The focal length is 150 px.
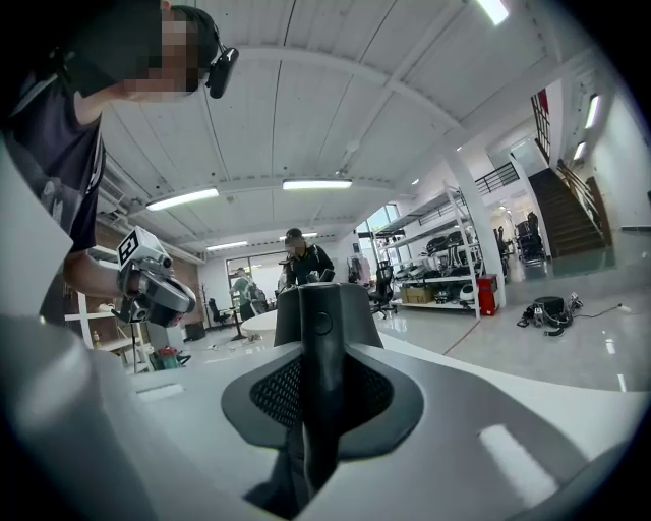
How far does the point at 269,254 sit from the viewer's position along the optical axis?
5.045 meters

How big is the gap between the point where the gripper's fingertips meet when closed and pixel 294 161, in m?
2.651

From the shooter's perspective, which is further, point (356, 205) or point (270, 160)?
point (356, 205)

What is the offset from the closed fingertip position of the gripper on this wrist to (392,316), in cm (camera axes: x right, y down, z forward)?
(130.6, 96.4, 274.4)

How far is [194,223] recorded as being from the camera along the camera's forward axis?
2.855 metres

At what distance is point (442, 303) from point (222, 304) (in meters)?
5.916

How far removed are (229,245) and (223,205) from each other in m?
1.733

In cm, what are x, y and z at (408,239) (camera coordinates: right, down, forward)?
(154.6, -50.4, 269.7)

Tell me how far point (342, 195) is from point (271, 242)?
2.976 metres

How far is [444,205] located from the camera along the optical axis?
229.2 centimetres

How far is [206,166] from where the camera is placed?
5.352 feet

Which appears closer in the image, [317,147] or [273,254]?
[317,147]

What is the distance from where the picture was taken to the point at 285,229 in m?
4.210

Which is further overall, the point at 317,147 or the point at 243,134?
the point at 317,147

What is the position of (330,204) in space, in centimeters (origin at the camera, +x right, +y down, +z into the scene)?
(7.6, -156.5, 370.2)

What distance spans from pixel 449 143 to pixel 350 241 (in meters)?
4.224

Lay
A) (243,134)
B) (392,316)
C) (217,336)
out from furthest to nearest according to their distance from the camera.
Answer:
(217,336), (392,316), (243,134)

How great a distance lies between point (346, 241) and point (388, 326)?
3.709 meters

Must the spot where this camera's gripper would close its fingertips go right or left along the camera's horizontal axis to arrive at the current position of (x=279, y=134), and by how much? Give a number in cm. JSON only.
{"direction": "left", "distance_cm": 60.1}

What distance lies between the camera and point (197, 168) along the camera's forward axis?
1587 mm

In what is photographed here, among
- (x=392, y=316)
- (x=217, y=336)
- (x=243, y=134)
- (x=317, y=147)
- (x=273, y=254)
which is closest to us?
(x=243, y=134)

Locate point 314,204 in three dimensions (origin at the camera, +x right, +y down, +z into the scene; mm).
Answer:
(-297, -1505, 3555)

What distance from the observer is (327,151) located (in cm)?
201.0

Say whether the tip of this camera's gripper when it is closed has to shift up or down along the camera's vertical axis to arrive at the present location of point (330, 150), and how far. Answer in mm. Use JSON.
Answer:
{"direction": "up", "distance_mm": 1816}

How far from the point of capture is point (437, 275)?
2213mm

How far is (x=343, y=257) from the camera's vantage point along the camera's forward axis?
5495mm

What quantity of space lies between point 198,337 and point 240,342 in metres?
1.836
